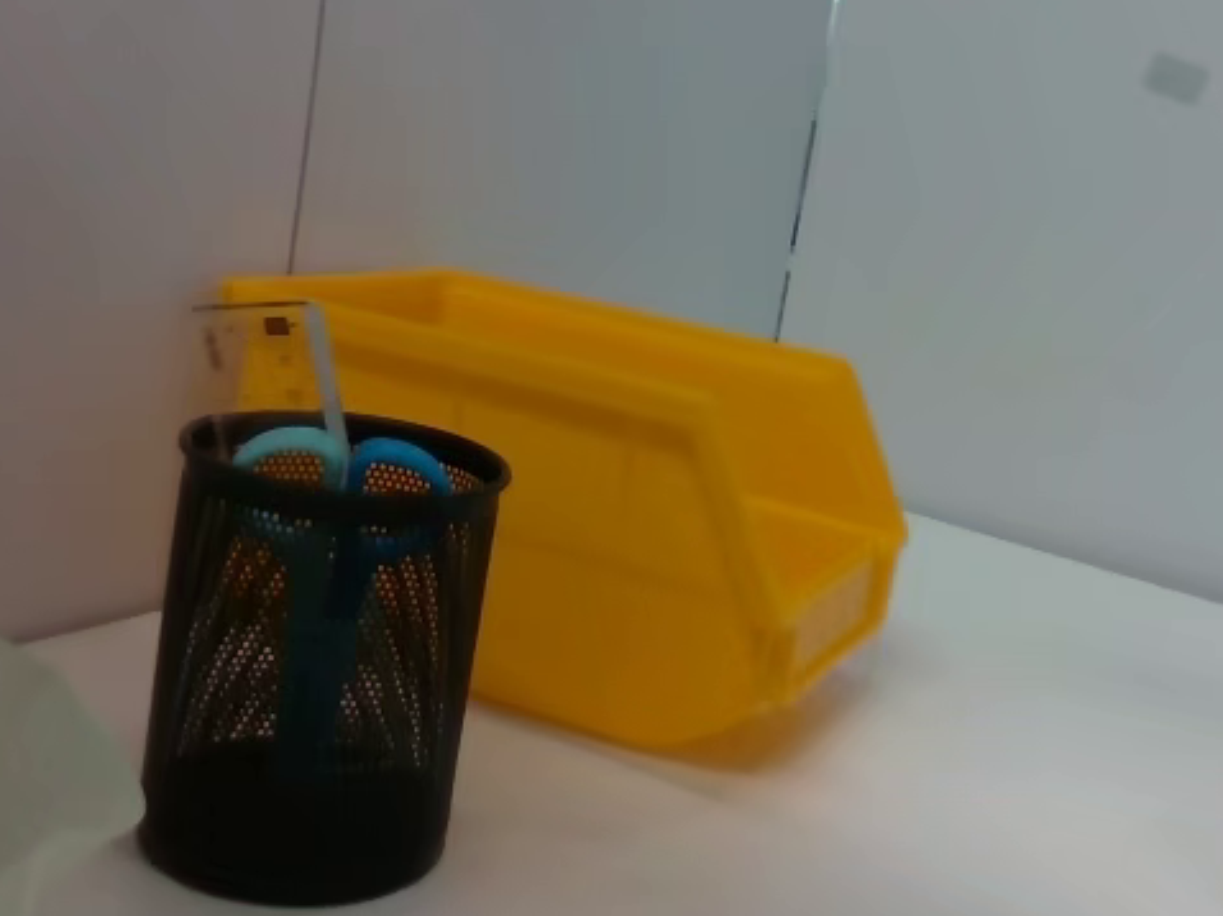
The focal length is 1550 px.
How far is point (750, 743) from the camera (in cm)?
52.4
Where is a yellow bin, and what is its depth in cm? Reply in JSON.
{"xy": [648, 513], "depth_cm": 47.9}
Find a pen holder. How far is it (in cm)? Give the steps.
Location: (315, 666)
Edges: (162, 642), (467, 676)
Size in pixels = sqrt((467 - 162)**2 + (676 - 642)**2) = 307 px
Real size ~ 7.4 cm
Distance from the camera = focal length * real size / size in pixels = 1550 * 7.4 / 307 = 37.4 cm
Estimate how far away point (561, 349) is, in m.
0.626
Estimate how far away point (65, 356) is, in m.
0.500
